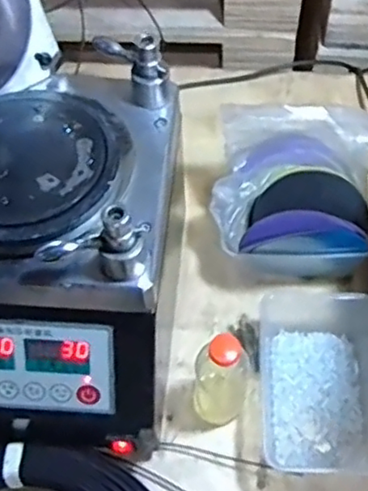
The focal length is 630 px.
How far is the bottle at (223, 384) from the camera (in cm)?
59.0
